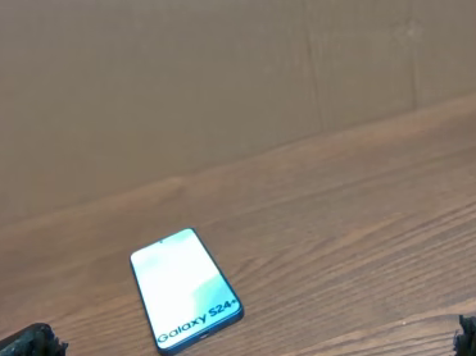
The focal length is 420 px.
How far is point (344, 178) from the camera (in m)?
0.499
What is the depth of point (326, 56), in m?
0.587
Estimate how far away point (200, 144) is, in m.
0.615
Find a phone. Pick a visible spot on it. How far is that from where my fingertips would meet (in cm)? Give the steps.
Where the fingertips would meet: pixel (257, 345), depth ~ 9.5 cm
Phone: pixel (193, 306), depth ~ 35.5 cm
Forward = object depth - fingertip depth = 35.5 - 9.5 = 26.0 cm
Right of the fingertips ~ -5.7 cm
Down from the fingertips ~ 5.9 cm
Total distance = sqrt(forward**2 + right**2 + down**2) = sqrt(26.0**2 + (-5.7)**2 + 5.9**2) = 27.3 cm
